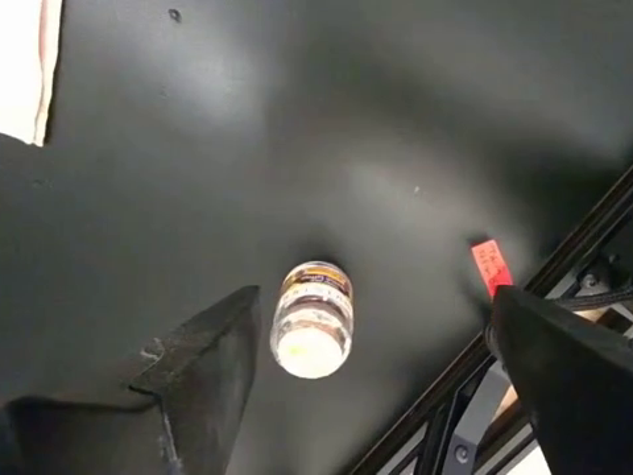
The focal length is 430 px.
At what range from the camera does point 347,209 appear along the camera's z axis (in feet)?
0.749

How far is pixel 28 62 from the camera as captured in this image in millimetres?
206

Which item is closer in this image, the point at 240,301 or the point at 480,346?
the point at 240,301

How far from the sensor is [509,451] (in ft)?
0.855

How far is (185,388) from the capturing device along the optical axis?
0.066 m

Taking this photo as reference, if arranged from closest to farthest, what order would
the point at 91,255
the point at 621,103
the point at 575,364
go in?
1. the point at 575,364
2. the point at 621,103
3. the point at 91,255

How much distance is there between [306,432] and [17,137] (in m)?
0.242

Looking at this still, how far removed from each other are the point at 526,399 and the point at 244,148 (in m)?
0.174

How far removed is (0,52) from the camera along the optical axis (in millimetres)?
205

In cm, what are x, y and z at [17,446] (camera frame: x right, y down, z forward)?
(-2.5, 1.7, 3.7)

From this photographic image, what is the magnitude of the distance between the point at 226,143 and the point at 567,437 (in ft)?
0.625

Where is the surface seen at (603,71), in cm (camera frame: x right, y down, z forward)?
(13.5, -7.8, 19.0)

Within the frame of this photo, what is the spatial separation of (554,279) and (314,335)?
0.437 ft

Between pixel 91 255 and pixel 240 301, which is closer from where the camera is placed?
pixel 240 301

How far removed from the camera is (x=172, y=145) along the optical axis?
22.2 cm

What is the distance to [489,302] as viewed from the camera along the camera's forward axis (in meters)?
0.243

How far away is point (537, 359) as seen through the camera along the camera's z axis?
0.084 m

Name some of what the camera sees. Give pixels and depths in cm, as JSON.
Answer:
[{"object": "tan-lidded jar", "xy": [311, 317], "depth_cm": 19.9}]
